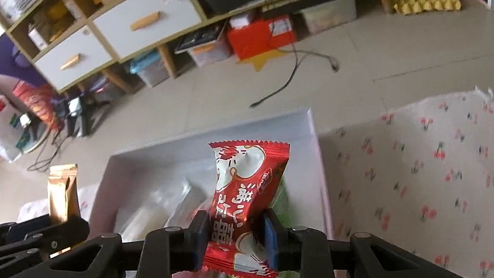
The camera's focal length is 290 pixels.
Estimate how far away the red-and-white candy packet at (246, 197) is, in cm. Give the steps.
Real size ≈ 6.9 cm
Edges: (243, 277), (249, 140)
Apparent size = √((249 - 243)² + (277 - 140)²) = 137 px
Distance = focal length · real size / apparent size = 290 · 6.9 / 137 = 14.6 cm
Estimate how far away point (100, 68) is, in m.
1.050
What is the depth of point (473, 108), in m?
0.226
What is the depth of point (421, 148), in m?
0.239
